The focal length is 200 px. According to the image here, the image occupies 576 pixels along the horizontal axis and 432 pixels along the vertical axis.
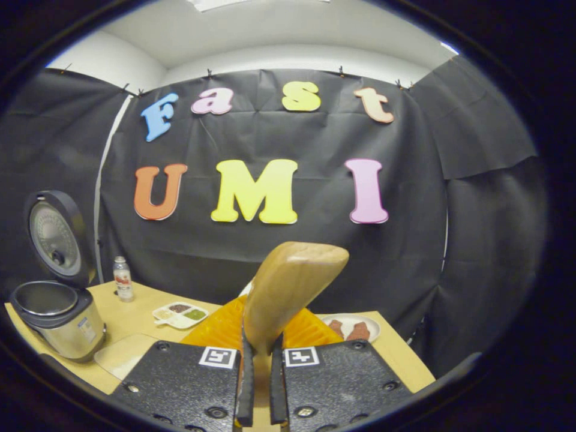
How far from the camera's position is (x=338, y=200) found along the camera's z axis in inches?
29.72

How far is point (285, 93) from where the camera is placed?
84.3 centimetres

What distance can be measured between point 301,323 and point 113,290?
2.893ft

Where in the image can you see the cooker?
(58,312)

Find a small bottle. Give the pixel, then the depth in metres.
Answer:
[122,279], 0.443 metres

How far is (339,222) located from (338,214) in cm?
3.5

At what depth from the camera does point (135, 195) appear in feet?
2.428

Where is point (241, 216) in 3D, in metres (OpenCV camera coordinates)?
(-0.190, 0.001, 0.772)

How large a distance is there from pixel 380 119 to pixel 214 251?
1085 millimetres

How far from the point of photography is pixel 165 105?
2.608 feet

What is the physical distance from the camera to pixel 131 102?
73.1 cm

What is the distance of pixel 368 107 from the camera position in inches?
32.07

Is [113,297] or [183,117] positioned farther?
[183,117]

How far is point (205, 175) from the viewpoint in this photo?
77.4 cm

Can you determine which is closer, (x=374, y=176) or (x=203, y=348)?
(x=203, y=348)

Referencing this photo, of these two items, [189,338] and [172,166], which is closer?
[189,338]

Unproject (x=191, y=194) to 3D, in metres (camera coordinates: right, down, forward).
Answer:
(-0.420, -0.112, 0.766)

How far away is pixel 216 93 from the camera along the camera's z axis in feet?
2.667

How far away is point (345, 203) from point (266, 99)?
726 mm
